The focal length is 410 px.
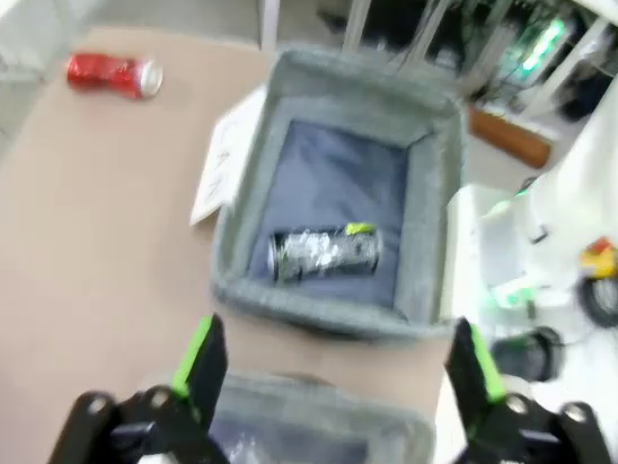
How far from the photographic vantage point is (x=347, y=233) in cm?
41.1

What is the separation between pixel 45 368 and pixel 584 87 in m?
2.25

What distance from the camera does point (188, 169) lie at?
18.31 inches

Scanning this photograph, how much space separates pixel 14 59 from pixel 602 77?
2.86m

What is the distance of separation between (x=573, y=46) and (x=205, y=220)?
187.9 centimetres

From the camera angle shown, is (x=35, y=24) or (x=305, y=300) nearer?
(x=305, y=300)

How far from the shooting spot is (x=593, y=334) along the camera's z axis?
614 millimetres

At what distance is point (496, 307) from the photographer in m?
0.59

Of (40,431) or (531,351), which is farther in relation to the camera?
(531,351)

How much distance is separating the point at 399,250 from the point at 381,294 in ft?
0.19

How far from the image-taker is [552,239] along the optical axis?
0.46 m

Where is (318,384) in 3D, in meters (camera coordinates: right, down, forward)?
(0.010, 0.155, 0.397)

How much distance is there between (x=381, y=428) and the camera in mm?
370

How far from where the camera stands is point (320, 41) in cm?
177.4

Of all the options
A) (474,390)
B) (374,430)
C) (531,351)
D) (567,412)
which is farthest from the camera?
(531,351)

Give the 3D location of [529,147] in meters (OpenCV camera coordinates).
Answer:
(0.960, -0.367, 1.578)

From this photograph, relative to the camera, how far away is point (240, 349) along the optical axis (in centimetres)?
39.8

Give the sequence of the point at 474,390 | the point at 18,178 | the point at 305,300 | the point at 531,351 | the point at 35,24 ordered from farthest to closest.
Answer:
the point at 35,24 → the point at 531,351 → the point at 18,178 → the point at 305,300 → the point at 474,390

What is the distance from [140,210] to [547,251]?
513mm

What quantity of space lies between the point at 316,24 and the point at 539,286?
1.70 m

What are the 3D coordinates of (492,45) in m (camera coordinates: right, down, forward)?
(0.742, -0.752, 1.423)

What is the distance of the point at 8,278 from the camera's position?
382mm
